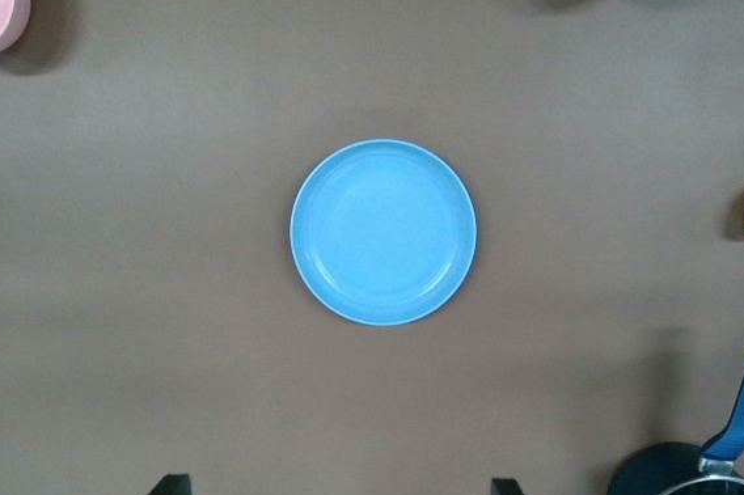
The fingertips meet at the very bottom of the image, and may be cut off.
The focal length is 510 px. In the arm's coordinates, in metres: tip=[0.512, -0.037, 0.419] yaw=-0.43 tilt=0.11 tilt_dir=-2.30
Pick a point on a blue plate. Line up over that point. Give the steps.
Blue plate: pixel (383, 215)
Where the gripper would land: (377, 277)
Gap right in the image ~ 0.007 m
Gap up in the image ~ 0.067 m
Image right, in the arm's axes = (cos(yaw), sin(yaw)) = (cos(-0.43), sin(-0.43)) = (0.909, -0.417)
Image up, in the arm's axes = (-sin(yaw), cos(yaw)) = (0.417, 0.909)
Move = gap right * image right + gap up * image up = 0.007 * (0.909, -0.417) + 0.067 * (0.417, 0.909) = (0.034, 0.058) m
Target = tip + move = (0.512, -0.037) + (0.034, 0.058) = (0.546, 0.021) m
Length of the move = sqrt(0.034**2 + 0.058**2) = 0.067 m
Lined up before moving (within 0.02 m)? 0.067 >= 0.02, so no
